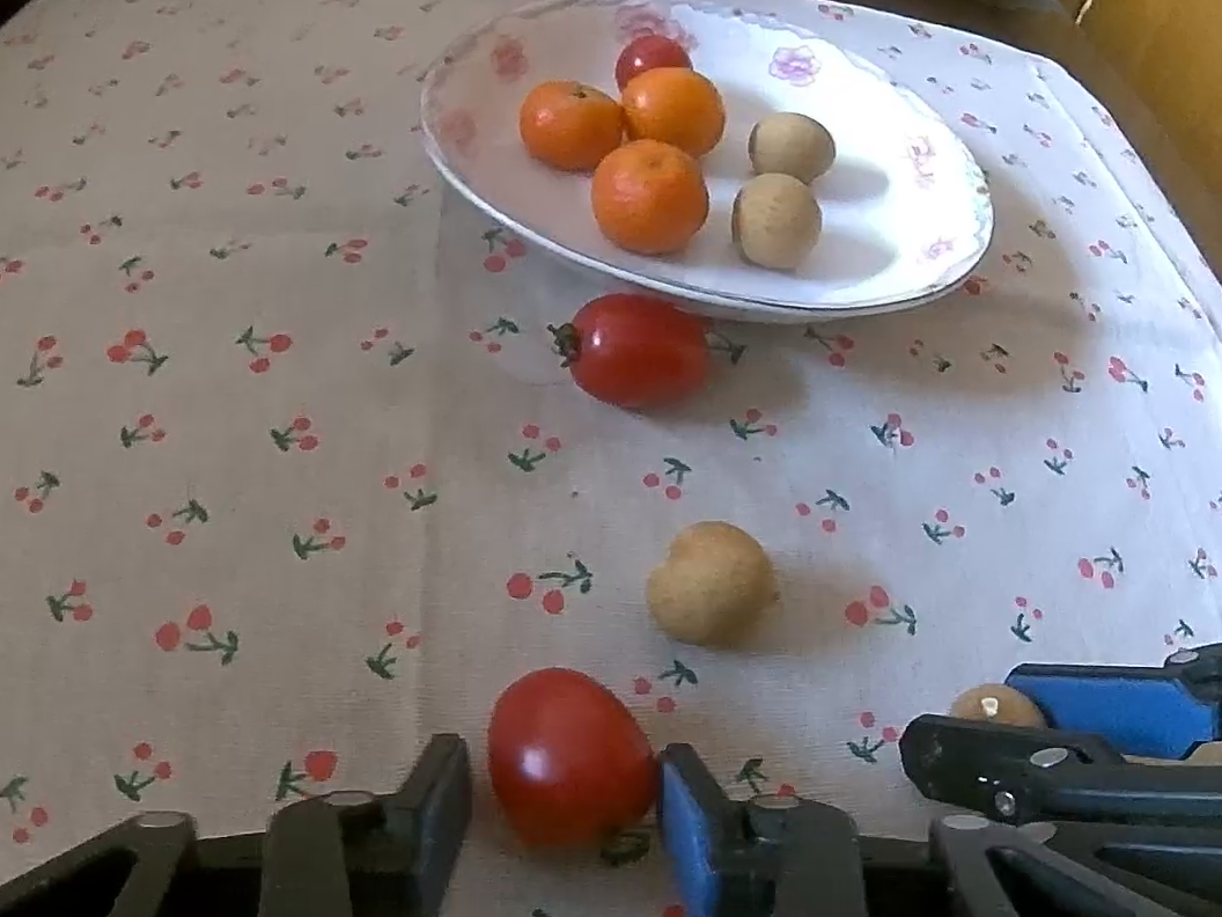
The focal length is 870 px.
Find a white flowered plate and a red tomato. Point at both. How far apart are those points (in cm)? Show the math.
White flowered plate: at (908, 217), depth ≈ 25.8 cm
Red tomato: at (568, 755), depth ≈ 14.1 cm
Gap across the image ≈ 18.6 cm
Depth gap = 25.8 - 14.1 = 11.7 cm
Straight-line distance = √(gap across the image² + depth gap²) = √(18.6² + 11.7²) = 22.0 cm
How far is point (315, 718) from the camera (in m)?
0.17
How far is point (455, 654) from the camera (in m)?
0.18
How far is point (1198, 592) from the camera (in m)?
0.22
